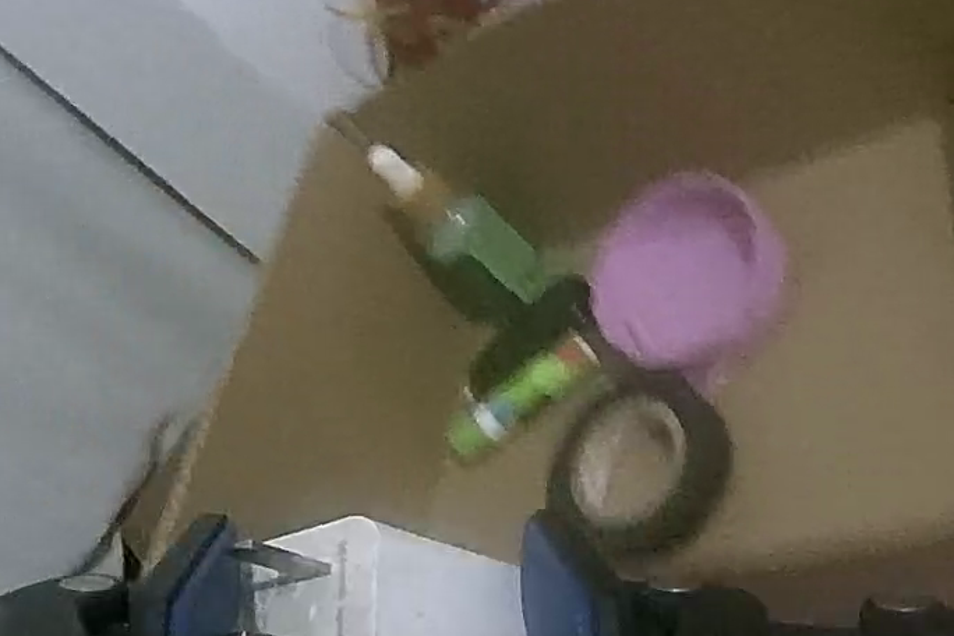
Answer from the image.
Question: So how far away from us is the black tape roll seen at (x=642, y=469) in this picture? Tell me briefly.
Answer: Along the camera's viewing axis, the black tape roll seen at (x=642, y=469) is 340 millimetres out.

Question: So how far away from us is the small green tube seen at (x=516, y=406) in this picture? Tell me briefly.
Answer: Along the camera's viewing axis, the small green tube seen at (x=516, y=406) is 386 millimetres out.

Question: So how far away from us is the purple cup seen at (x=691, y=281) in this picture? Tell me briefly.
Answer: Along the camera's viewing axis, the purple cup seen at (x=691, y=281) is 359 millimetres out.

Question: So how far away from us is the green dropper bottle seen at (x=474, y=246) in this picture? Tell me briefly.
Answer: Along the camera's viewing axis, the green dropper bottle seen at (x=474, y=246) is 405 millimetres out.

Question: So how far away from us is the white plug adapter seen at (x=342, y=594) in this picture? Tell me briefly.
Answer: Along the camera's viewing axis, the white plug adapter seen at (x=342, y=594) is 133 millimetres out.

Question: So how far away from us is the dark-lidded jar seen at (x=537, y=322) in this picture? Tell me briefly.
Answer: Along the camera's viewing axis, the dark-lidded jar seen at (x=537, y=322) is 405 millimetres out.

